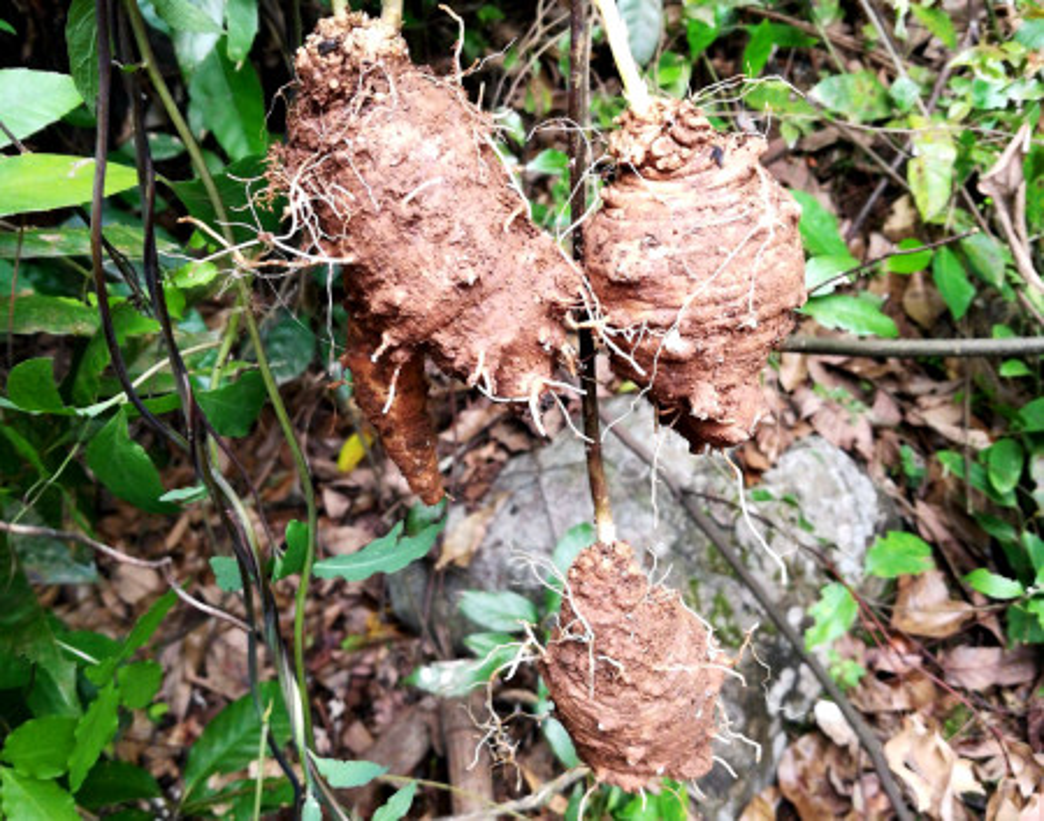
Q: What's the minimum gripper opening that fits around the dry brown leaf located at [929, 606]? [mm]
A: Just about 48mm.
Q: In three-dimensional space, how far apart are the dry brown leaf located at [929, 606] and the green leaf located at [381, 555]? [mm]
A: The distance is about 506mm.
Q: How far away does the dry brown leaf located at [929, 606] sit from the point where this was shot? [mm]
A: The dry brown leaf located at [929, 606] sits about 883mm away.
